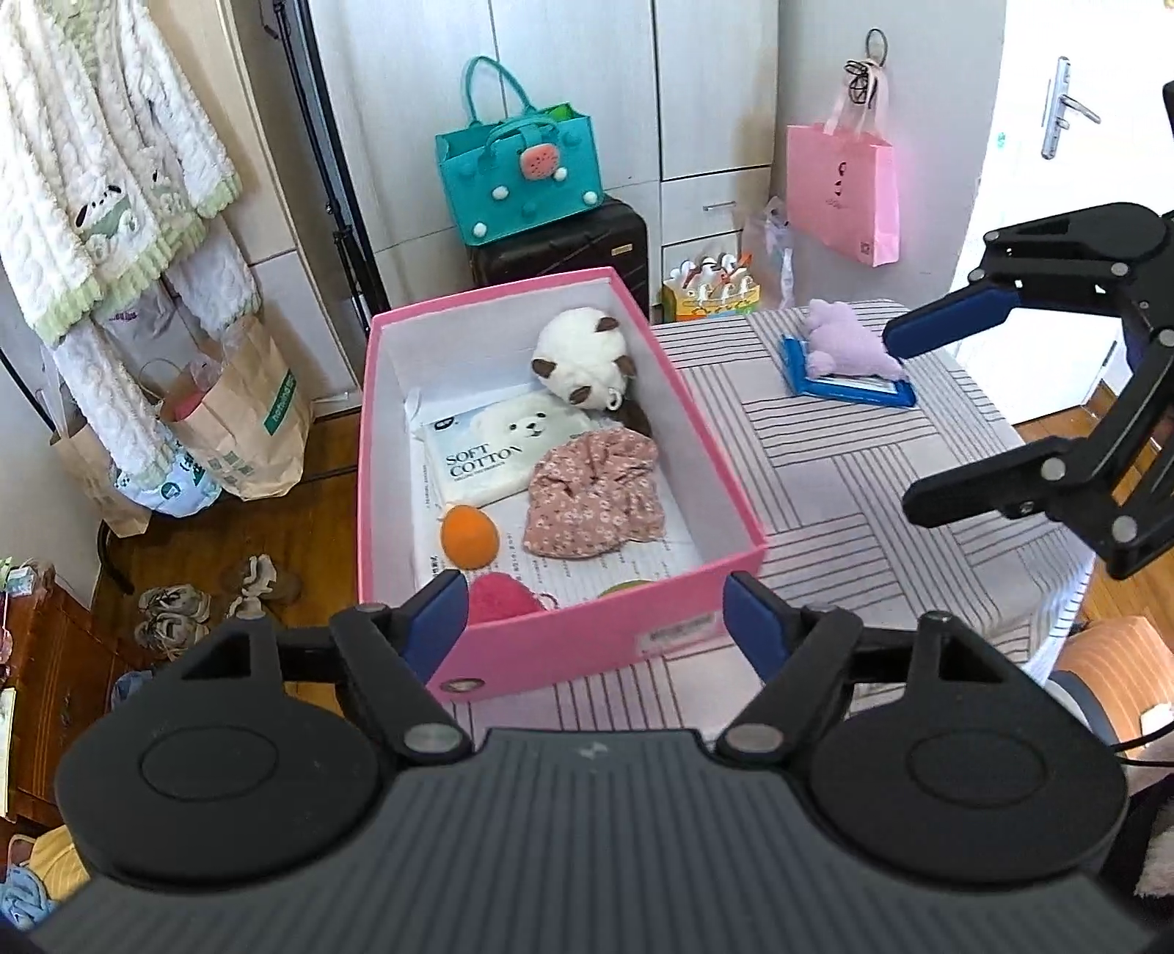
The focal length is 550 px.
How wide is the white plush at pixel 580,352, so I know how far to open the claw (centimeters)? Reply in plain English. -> The true width of the white plush at pixel 580,352 is 7.8 cm.
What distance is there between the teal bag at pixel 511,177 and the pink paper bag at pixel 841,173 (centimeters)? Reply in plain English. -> Measured in 3D, the distance from the teal bag at pixel 511,177 to the pink paper bag at pixel 841,173 is 67.3 cm.
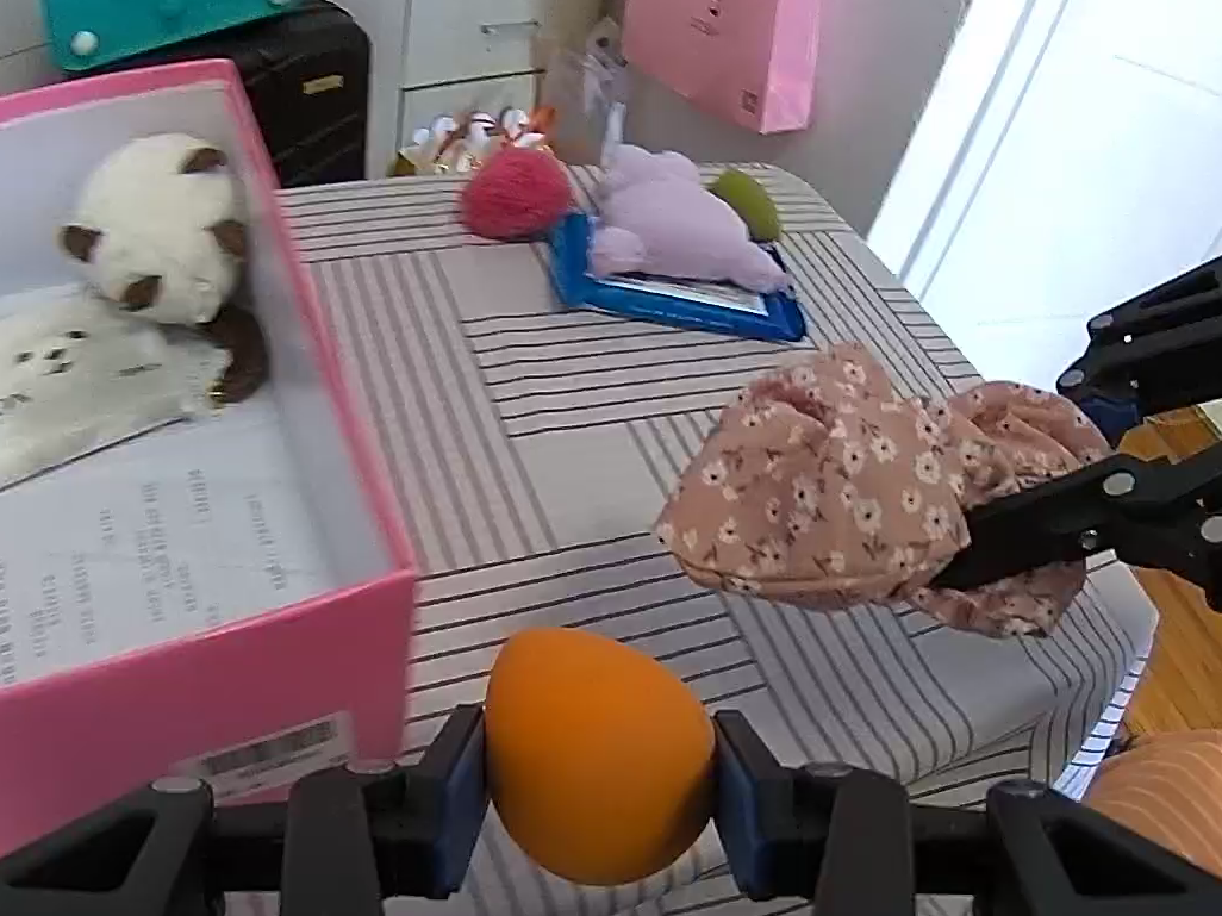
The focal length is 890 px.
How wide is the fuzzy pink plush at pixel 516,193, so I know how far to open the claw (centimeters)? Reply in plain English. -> The true width of the fuzzy pink plush at pixel 516,193 is 5.7 cm.
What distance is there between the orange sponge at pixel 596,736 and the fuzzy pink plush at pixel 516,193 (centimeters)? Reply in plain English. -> Measured in 3D, the distance from the orange sponge at pixel 596,736 to the fuzzy pink plush at pixel 516,193 is 36.4 cm.
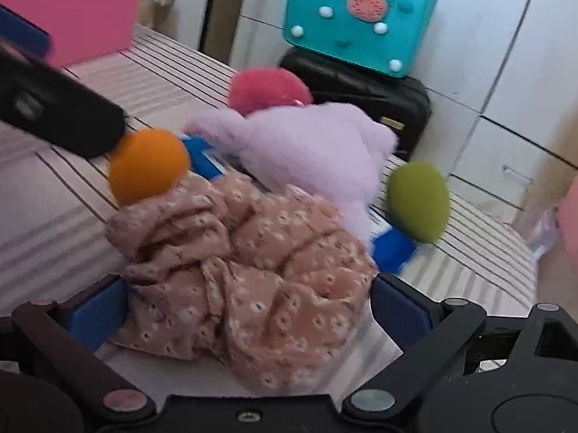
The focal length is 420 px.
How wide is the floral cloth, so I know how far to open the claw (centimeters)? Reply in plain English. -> The true width of the floral cloth is 6.0 cm.
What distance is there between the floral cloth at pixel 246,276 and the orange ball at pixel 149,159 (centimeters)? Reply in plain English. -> Measured in 3D, the distance from the floral cloth at pixel 246,276 to the orange ball at pixel 149,159 is 8.2 cm.
